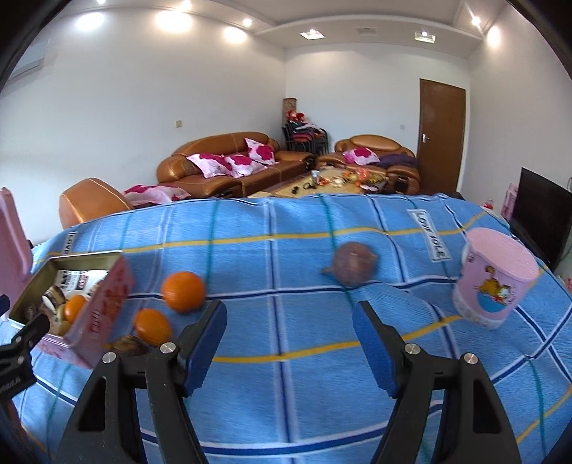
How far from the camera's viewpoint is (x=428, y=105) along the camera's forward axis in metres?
2.605

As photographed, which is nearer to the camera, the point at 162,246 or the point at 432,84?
the point at 162,246

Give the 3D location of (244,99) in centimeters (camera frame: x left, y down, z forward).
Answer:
(68.9, -233.3, 287.2)

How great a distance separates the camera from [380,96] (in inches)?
116.50

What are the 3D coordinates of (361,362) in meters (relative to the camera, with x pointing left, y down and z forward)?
(-0.059, 0.094, 0.151)

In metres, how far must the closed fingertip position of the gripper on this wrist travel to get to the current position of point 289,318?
0.078

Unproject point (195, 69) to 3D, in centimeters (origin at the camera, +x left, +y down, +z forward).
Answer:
(120.1, -228.2, 194.5)

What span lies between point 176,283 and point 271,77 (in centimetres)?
438.1

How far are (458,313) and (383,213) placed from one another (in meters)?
0.174

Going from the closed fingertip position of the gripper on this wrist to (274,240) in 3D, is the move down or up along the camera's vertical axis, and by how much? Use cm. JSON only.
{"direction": "up", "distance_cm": 4.4}

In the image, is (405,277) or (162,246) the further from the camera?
(162,246)

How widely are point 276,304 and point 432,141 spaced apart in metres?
4.126

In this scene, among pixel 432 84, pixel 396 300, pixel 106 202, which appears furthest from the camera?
pixel 432 84

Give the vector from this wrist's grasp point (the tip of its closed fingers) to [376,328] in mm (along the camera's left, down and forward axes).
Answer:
(-37, -1, -45)

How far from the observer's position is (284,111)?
148.02 inches

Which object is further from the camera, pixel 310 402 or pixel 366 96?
pixel 366 96

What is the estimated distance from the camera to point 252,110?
309.7 centimetres

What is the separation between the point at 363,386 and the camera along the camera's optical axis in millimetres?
132

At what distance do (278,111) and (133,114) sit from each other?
2816mm

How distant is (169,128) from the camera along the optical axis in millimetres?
2039

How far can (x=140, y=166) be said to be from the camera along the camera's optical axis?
188.9cm

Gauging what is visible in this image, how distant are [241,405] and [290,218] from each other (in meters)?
0.227

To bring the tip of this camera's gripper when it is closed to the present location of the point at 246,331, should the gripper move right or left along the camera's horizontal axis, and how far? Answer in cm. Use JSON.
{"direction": "left", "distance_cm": 3.9}

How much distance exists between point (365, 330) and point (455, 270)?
24.5 centimetres

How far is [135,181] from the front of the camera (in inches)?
74.53

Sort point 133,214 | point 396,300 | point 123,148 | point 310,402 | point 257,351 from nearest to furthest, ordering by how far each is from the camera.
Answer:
1. point 310,402
2. point 257,351
3. point 396,300
4. point 133,214
5. point 123,148

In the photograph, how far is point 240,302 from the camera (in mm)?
221
